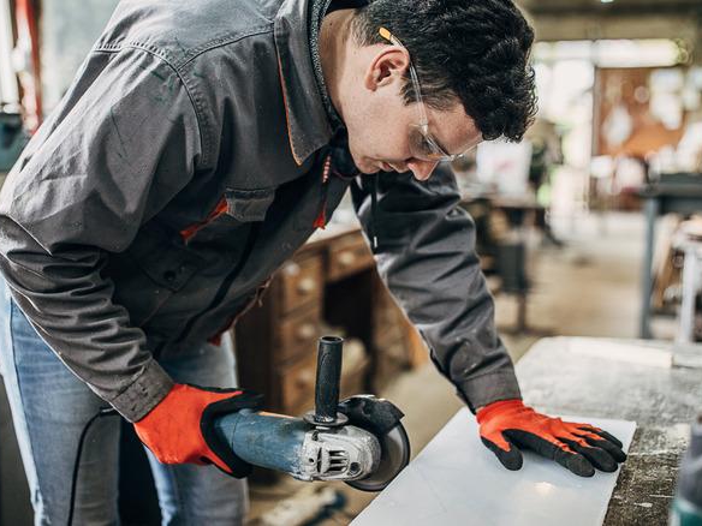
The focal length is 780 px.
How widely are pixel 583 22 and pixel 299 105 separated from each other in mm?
9785

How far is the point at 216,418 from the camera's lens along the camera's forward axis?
1019 mm

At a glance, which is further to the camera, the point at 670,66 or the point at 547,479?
the point at 670,66

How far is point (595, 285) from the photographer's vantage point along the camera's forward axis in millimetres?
6183

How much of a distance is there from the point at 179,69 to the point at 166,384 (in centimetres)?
40

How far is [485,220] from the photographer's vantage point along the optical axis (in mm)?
4544

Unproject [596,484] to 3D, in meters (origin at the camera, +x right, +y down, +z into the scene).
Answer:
(0.32, 0.29, 1.01)

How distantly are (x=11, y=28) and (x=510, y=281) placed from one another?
10.0 ft

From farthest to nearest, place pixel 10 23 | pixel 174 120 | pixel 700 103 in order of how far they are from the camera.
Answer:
pixel 700 103
pixel 10 23
pixel 174 120

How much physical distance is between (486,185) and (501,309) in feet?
2.83

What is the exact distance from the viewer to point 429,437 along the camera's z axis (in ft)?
9.67

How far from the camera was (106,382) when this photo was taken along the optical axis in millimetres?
984

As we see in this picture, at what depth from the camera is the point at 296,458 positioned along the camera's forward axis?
93cm

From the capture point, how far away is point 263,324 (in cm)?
248

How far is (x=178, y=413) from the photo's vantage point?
1007mm

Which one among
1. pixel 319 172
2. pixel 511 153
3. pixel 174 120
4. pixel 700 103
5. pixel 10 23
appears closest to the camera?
pixel 174 120

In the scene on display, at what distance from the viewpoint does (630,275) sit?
659 cm

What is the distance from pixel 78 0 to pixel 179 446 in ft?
7.58

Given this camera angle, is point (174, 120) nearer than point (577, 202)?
Yes

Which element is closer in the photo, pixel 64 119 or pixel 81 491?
pixel 64 119

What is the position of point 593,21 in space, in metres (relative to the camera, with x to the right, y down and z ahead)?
(3.05, -3.05, 9.85)

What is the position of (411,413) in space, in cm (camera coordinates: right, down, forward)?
(25, 62, 321)

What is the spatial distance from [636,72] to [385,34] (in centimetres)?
961
